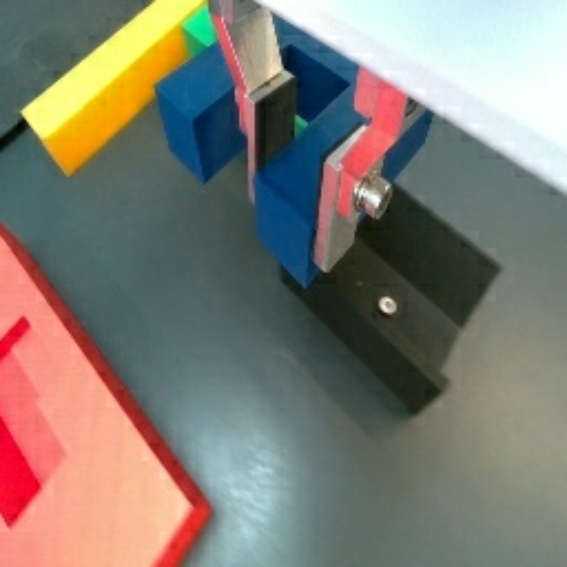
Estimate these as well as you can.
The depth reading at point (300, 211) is 14 cm.
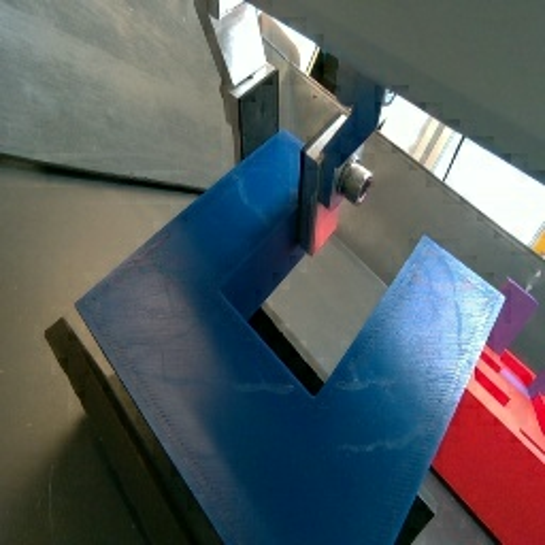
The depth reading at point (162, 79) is 33 cm.
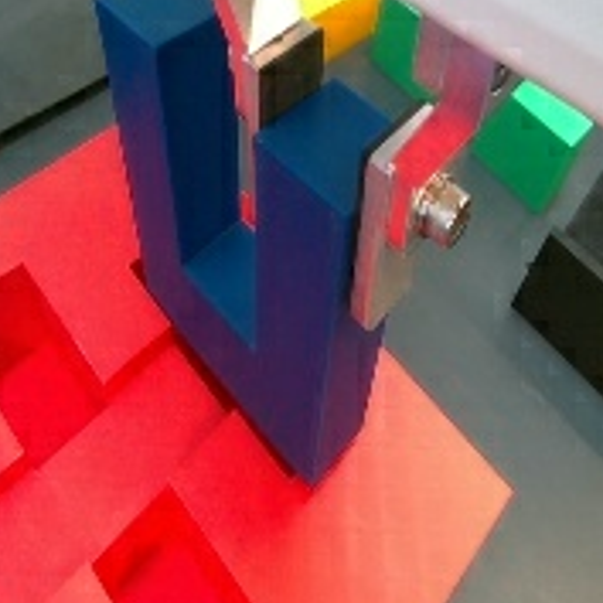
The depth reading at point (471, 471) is 21 cm.
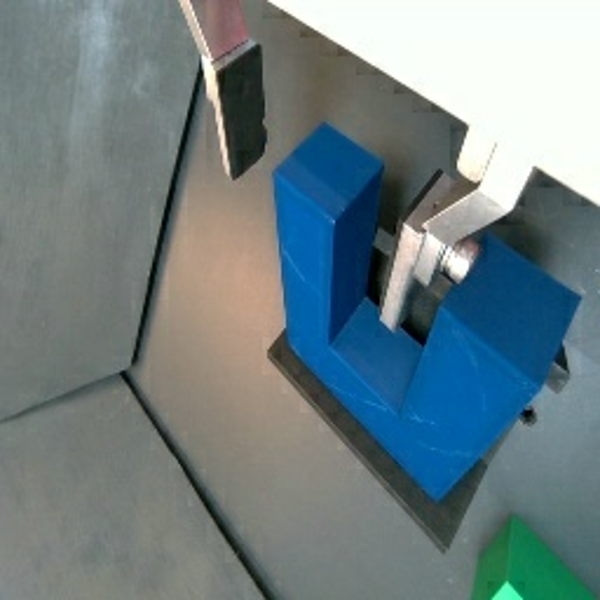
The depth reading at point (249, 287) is 27 cm.
